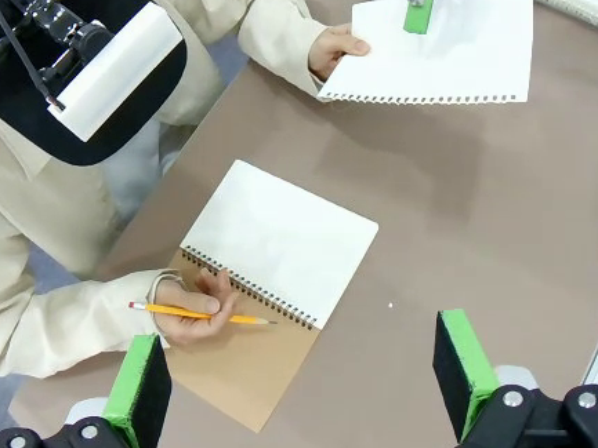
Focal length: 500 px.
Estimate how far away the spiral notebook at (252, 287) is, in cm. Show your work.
Actual size ≈ 28.0 cm
Opposite edges: (195, 392), (305, 191)
Size in pixels = √((305 − 195)² + (392 − 191)²) = 229 px
Distance = focal length × actual size / size in pixels = 500 × 28.0 / 229 = 61.1 cm
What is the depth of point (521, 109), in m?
0.595
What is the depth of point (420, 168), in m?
0.598
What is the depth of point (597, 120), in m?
0.561
